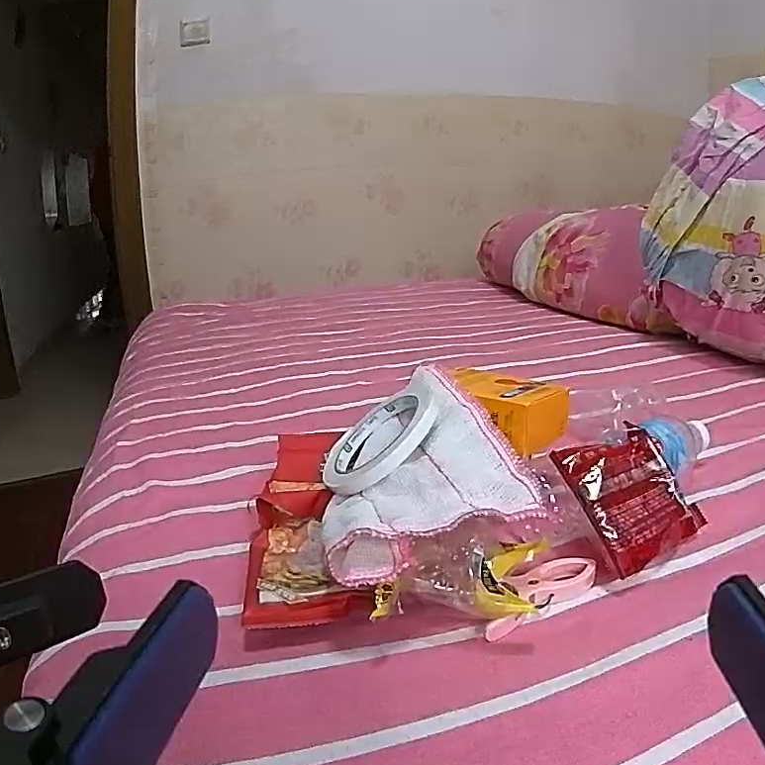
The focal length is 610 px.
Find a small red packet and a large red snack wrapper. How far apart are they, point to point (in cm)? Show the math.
Small red packet: at (291, 588), depth ≈ 34.6 cm
Large red snack wrapper: at (626, 490), depth ≈ 41.8 cm
Difference in the image plane ≈ 22.4 cm
Depth difference = 41.8 - 34.6 = 7.2 cm
Straight-line distance = sqrt(difference in the image plane^2 + depth difference^2) = sqrt(22.4^2 + 7.2^2) = 23.5 cm
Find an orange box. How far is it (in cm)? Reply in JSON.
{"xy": [527, 410], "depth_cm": 44.9}
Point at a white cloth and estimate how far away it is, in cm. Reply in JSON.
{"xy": [467, 472], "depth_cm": 39.1}
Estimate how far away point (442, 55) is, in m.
1.667
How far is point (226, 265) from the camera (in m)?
1.646
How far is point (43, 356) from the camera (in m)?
2.889
